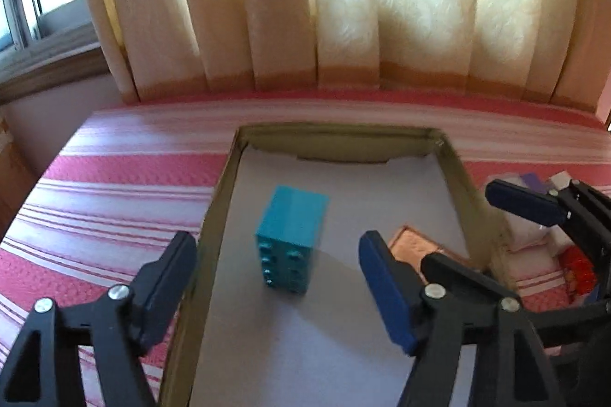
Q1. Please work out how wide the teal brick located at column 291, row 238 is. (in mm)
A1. Approximately 31mm.

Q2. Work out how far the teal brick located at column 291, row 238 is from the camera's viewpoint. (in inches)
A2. Approximately 5.5in.

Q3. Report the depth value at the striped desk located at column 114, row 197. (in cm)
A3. Approximately 26.1cm.

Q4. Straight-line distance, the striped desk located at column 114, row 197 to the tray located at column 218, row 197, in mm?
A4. Approximately 146mm.

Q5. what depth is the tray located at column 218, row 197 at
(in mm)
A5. Approximately 195mm.

